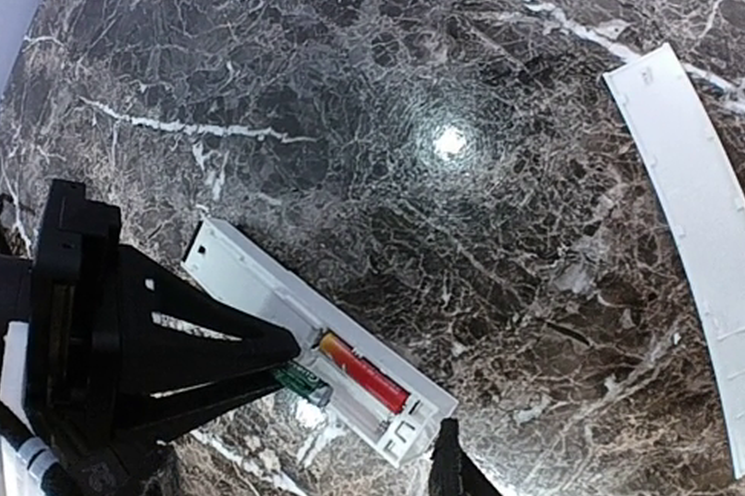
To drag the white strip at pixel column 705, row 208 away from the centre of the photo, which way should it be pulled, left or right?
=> right
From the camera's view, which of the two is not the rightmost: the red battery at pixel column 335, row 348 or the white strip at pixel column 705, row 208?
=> the red battery
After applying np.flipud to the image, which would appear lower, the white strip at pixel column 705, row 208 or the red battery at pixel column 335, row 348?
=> the white strip
